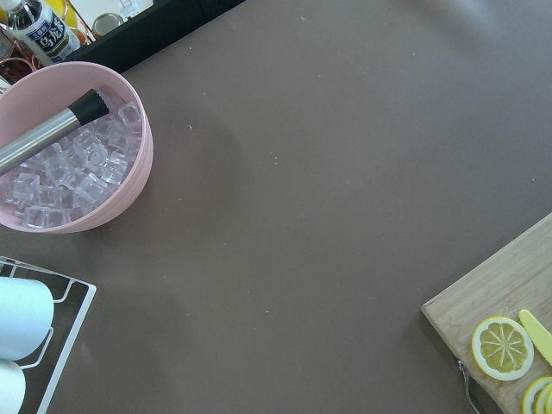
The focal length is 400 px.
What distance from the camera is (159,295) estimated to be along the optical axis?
465 mm

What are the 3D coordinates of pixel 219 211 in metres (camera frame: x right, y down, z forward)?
(-0.069, 0.003, 0.486)

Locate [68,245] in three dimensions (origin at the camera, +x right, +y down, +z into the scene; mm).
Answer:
(-256, 44, 495)

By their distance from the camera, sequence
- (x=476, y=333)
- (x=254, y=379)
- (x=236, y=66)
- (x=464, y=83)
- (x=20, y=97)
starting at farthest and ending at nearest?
(x=236, y=66), (x=464, y=83), (x=20, y=97), (x=254, y=379), (x=476, y=333)

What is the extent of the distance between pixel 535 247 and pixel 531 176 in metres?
0.09

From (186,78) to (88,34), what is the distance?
0.19m

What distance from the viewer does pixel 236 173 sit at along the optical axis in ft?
1.64

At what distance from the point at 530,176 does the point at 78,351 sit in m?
0.56

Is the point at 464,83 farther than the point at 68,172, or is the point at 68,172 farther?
the point at 464,83

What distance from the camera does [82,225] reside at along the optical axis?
16.10 inches

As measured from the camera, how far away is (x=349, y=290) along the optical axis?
44.3 cm

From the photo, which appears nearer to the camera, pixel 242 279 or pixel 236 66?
pixel 242 279

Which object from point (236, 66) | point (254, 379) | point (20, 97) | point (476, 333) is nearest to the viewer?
point (476, 333)

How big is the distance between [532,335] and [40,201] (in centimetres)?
52.5

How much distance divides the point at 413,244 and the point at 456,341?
0.11 metres

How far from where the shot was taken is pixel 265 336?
439 millimetres

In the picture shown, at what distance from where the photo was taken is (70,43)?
53.4 cm

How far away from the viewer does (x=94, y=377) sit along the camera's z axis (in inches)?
17.52

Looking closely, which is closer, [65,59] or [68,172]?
[68,172]

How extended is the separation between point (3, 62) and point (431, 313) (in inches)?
24.86

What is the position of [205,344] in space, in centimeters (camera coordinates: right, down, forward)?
(-7.8, 14.9, 44.3)

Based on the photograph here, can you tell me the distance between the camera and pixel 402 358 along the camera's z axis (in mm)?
418

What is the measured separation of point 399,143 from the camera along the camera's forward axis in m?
0.49
